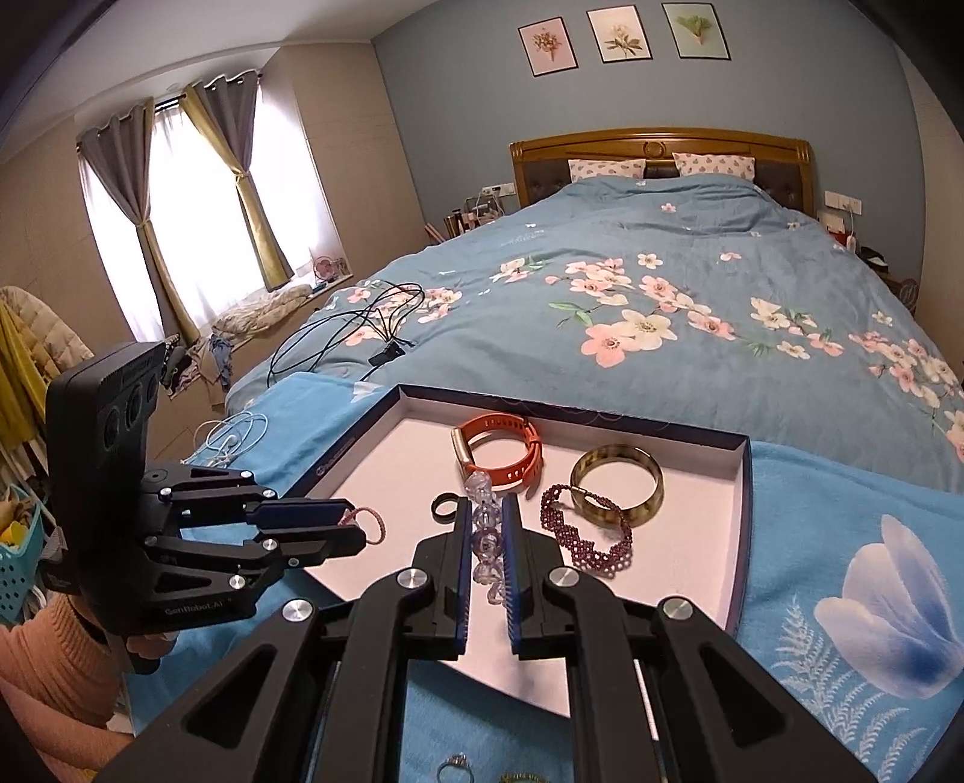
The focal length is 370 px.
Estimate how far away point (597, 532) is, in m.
0.207
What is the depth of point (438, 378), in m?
0.523
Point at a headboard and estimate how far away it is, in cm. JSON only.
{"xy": [540, 161], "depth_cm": 182.6}
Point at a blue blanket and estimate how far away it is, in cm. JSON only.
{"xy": [691, 300], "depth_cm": 59.2}
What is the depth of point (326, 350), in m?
0.798
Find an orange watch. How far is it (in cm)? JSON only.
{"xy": [523, 471], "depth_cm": 24.7}
